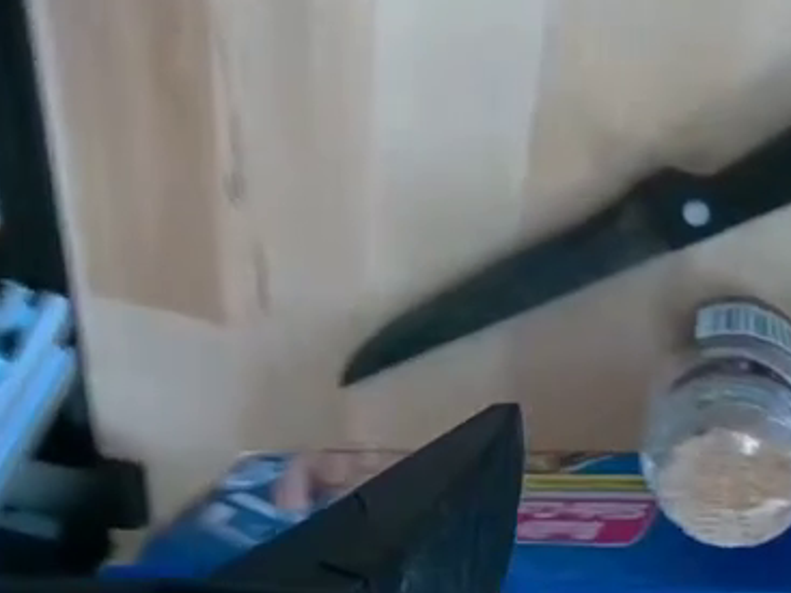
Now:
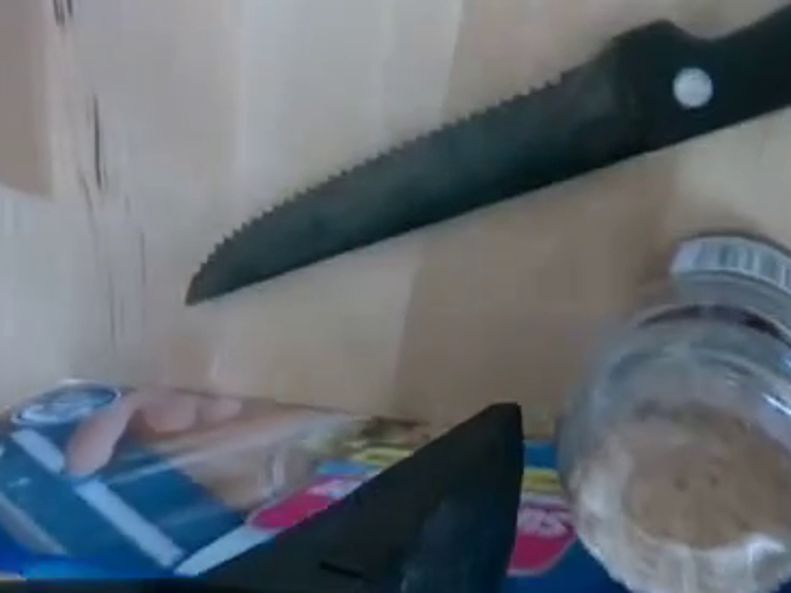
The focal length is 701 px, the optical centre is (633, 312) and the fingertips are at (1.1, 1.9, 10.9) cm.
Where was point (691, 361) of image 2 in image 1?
[719, 398]
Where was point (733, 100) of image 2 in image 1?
[723, 217]
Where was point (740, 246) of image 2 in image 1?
[739, 310]
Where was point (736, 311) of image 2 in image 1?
[742, 362]
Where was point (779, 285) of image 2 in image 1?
[768, 338]
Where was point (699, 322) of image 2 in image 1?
[720, 373]
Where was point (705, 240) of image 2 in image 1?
[715, 307]
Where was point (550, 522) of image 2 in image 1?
[632, 511]
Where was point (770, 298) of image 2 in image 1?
[763, 349]
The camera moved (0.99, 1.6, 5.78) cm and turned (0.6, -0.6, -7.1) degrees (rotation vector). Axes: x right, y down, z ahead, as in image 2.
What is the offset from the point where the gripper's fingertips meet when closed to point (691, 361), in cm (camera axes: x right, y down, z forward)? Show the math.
Match in image 1: (719, 398)
Lens distortion: small
Corrected for the turn = (719, 398) rotated by (-0.6, 0.6, 7.1) degrees = (715, 416)
Disparity in y = 416 - 361 = 55 px
Pixels from centre = 416 - 312 = 104 px
Depth = (focal length * move down - pixels from centre * move ahead) / disparity = (701 * 1.6 - 104 * 5.78) / 55 = (1121.6 - 601.12) / 55 = 520.48 / 55 = 9.5 cm
Right of the camera = (x - centre x) * depth / focal length = (691 - 633) * 9.5 / 701 = 0.8 cm
Down from the camera = (y - centre y) * depth / focal length = (361 - 312) * 9.5 / 701 = 0.7 cm
From the fingertips = (right, down, depth) - fingertips = (0.8, 0.7, 9.5) - (1.1, 1.9, 10.9) = (-0.3, -1.2, -1.4) cm
Is that point where the fingertips would close? maybe
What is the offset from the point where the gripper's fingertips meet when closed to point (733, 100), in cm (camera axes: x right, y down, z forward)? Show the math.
Match in image 1: (723, 217)
Lens distortion: small
Corrected for the turn = (723, 217) rotated by (-0.6, 0.6, 7.1) degrees = (741, 237)
Disparity in y = 237 - 100 = 137 px
Pixels from centre = 237 - 312 = -75 px
Depth = (focal length * move down - pixels from centre * move ahead) / disparity = (701 * 1.6 - (-75) * 5.78) / 137 = (1121.6 - (-433.5)) / 137 = 1555.1 / 137 = 11.4 cm
Right of the camera = (x - centre x) * depth / focal length = (733 - 633) * 11.4 / 701 = 1.6 cm
Down from the camera = (y - centre y) * depth / focal length = (100 - 312) * 11.4 / 701 = -3.4 cm
From the fingertips = (right, down, depth) - fingertips = (1.6, -3.4, 11.4) - (1.1, 1.9, 10.9) = (0.5, -5.3, 0.5) cm
Is that point where the fingertips would close? no
